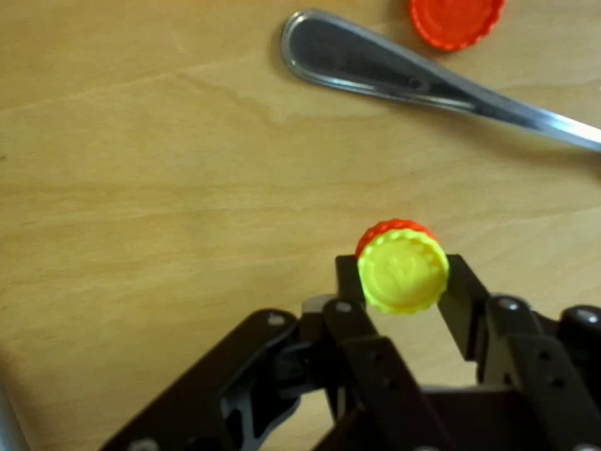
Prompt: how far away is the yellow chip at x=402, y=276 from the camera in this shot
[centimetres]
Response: I'd say 15.5 centimetres.

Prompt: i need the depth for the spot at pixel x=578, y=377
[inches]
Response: Estimated at 3.5 inches.

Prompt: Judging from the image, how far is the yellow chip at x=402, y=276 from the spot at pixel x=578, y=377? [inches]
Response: Looks like 2.8 inches.

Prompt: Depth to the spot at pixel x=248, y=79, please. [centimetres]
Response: I'd say 17.7 centimetres.

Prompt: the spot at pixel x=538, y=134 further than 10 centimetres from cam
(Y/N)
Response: Y

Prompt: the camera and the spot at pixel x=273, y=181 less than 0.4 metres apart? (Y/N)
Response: Y

